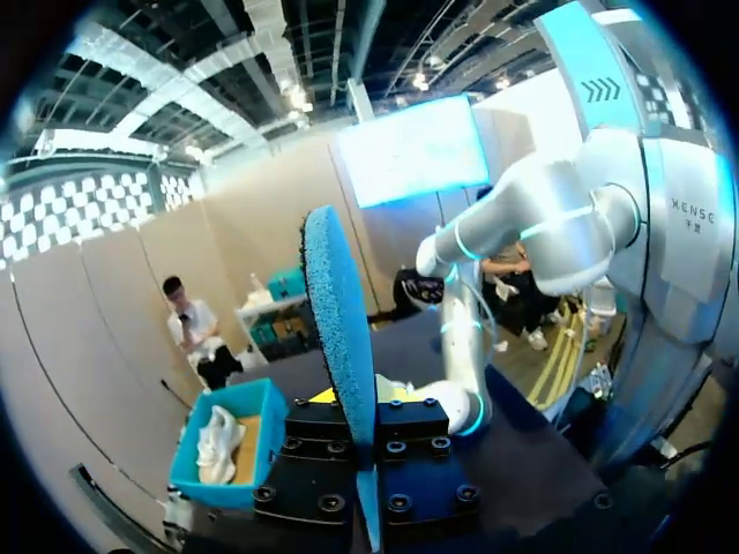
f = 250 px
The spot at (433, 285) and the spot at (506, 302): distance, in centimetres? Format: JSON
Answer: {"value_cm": 67.5}
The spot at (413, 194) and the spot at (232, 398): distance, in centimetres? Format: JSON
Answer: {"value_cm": 167.9}
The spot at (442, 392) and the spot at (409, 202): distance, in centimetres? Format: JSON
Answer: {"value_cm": 193.2}
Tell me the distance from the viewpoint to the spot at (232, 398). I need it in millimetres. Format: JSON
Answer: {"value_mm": 657}
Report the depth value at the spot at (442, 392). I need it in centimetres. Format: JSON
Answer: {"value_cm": 38.2}
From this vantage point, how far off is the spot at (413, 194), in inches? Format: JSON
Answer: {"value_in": 67.3}
